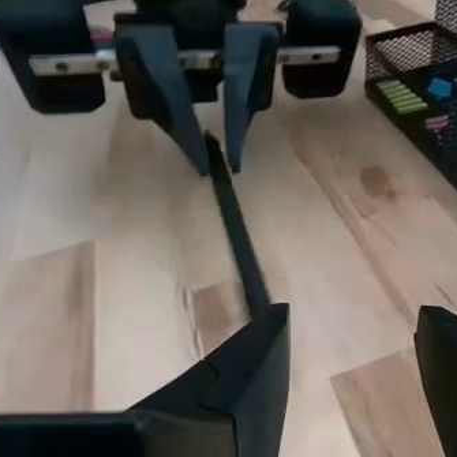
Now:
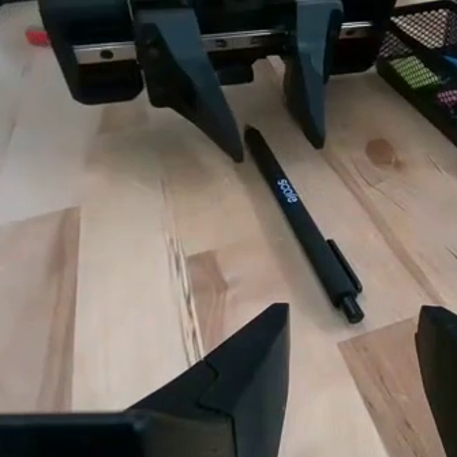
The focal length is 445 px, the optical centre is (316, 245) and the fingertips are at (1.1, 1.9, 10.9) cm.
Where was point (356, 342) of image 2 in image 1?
[346, 376]
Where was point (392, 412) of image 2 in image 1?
[377, 445]
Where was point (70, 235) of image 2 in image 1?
[86, 271]
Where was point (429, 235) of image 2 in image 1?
[417, 269]
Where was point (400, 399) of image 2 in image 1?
[384, 432]
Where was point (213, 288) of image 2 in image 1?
[217, 323]
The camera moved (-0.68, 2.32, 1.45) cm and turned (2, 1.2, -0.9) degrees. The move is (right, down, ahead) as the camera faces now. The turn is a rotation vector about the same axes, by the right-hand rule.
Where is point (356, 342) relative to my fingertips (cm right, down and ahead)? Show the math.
Match in image 1: (346, 376)
Lens distortion: small
With the camera's turn undone = (346, 376) rotated by (-2, -1.2, 0.9) degrees = (335, 393)
Disparity in y = 393 - 342 = 51 px
Pixels from centre = 393 - 245 = 148 px
Depth = (focal length * move down - pixels from centre * move ahead) / disparity = (445 * 2.32 - 148 * 1.45) / 51 = (1032.4 - 214.6) / 51 = 817.8 / 51 = 16.0 cm
Right of the camera = (x - centre x) * depth / focal length = (356 - 316) * 16.0 / 445 = 1.4 cm
Down from the camera = (y - centre y) * depth / focal length = (342 - 245) * 16.0 / 445 = 3.5 cm
Offset = (right, down, depth) - fingertips = (1.4, 3.5, 16.0) - (1.1, 1.9, 10.9) = (0.3, 1.6, 5.1) cm
Is that point where the fingertips would close? no
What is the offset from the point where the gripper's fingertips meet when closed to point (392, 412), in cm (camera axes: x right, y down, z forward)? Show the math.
Match in image 1: (377, 445)
Lens distortion: small
With the camera's turn undone = (377, 445) rotated by (-2, -1.2, 0.9) degrees = (365, 464)
Disparity in y = 464 - 412 = 52 px
Pixels from centre = 464 - 245 = 219 px
Depth = (focal length * move down - pixels from centre * move ahead) / disparity = (445 * 2.32 - 219 * 1.45) / 52 = (1032.4 - 317.55) / 52 = 714.85 / 52 = 13.7 cm
Right of the camera = (x - centre x) * depth / focal length = (392 - 316) * 13.7 / 445 = 2.3 cm
Down from the camera = (y - centre y) * depth / focal length = (412 - 245) * 13.7 / 445 = 5.1 cm
Offset = (right, down, depth) - fingertips = (2.3, 5.1, 13.7) - (1.1, 1.9, 10.9) = (1.2, 3.2, 2.8) cm
Is that point where the fingertips would close? no
